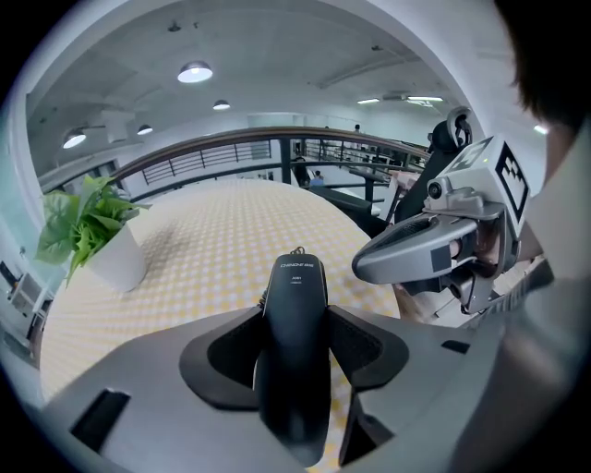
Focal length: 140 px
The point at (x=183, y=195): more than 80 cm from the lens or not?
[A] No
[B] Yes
A
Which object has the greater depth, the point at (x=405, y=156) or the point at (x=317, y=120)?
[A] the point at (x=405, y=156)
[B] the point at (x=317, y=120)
B
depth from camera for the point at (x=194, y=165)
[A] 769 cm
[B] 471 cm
B
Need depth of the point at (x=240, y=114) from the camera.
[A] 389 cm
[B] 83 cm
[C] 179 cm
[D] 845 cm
A
